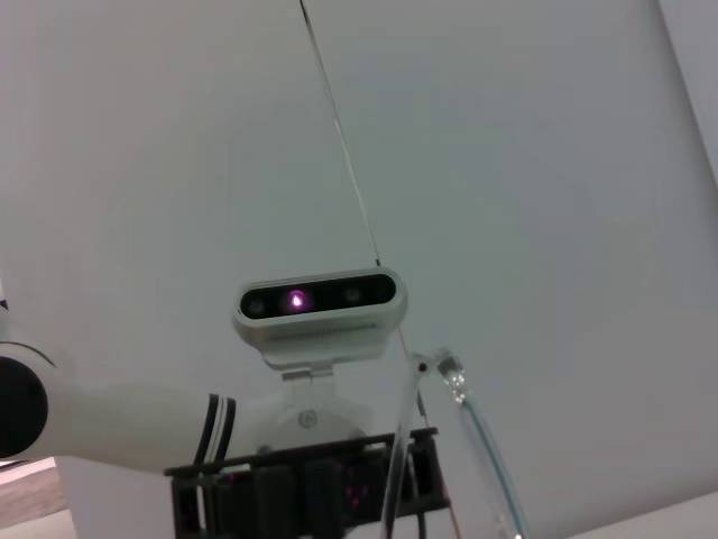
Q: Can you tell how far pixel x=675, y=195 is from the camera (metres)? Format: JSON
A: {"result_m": 0.749}
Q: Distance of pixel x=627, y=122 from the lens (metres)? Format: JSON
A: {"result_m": 0.751}
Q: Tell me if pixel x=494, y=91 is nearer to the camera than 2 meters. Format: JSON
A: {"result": true}
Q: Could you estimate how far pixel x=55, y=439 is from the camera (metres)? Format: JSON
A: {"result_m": 0.406}
